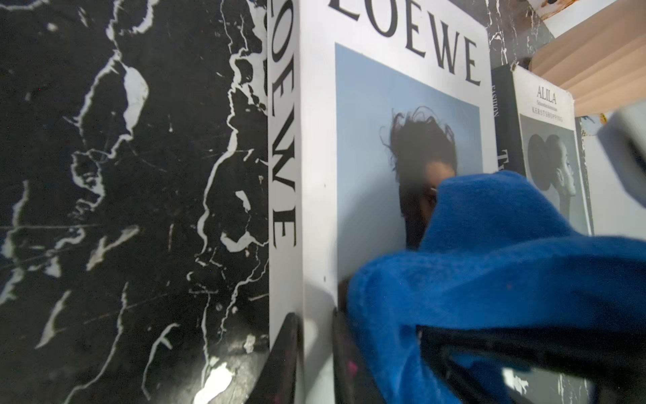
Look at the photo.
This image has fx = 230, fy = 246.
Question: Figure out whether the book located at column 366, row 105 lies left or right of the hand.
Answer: Pretty sure it's right.

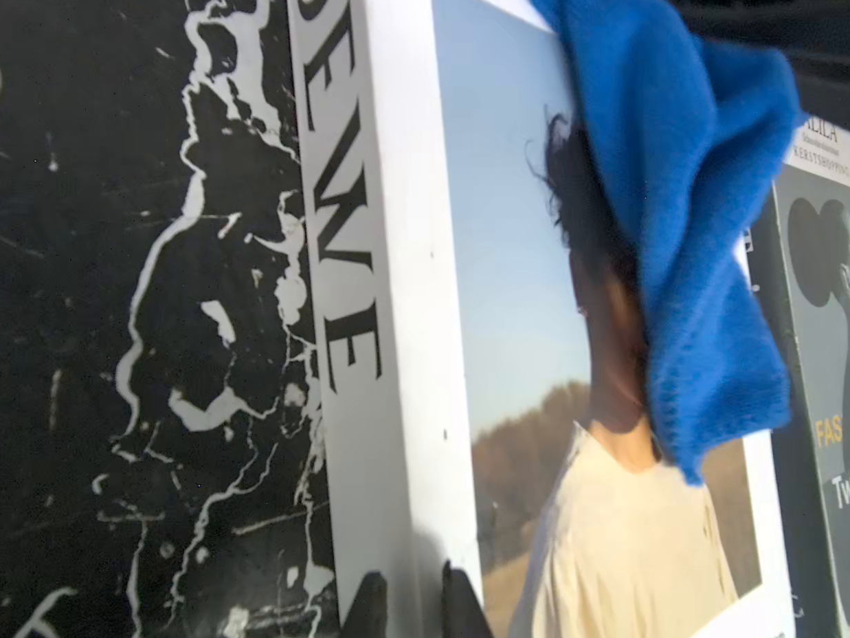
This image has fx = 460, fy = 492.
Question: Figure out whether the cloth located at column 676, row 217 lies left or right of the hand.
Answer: Pretty sure it's right.

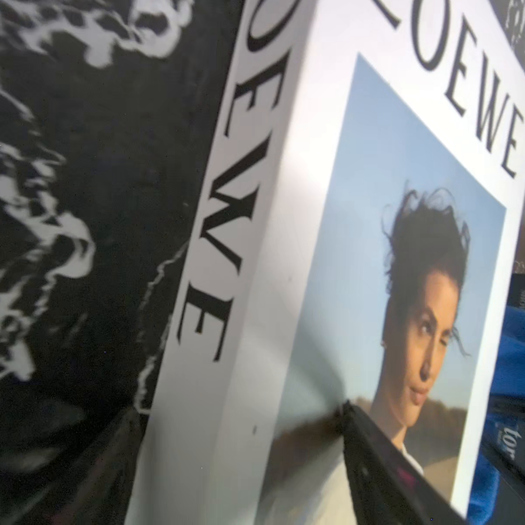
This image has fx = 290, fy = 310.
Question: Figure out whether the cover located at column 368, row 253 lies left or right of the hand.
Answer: Pretty sure it's right.

